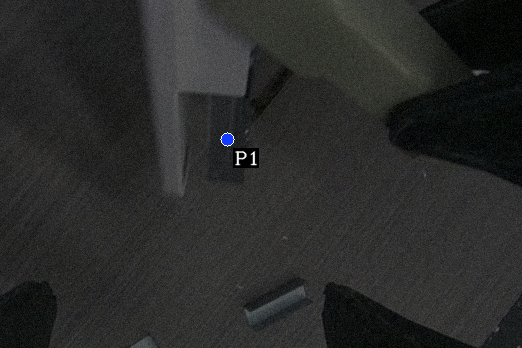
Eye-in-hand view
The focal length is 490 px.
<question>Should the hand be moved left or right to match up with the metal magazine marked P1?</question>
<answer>right</answer>
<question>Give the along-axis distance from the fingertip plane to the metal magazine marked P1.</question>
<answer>40 millimeters</answer>
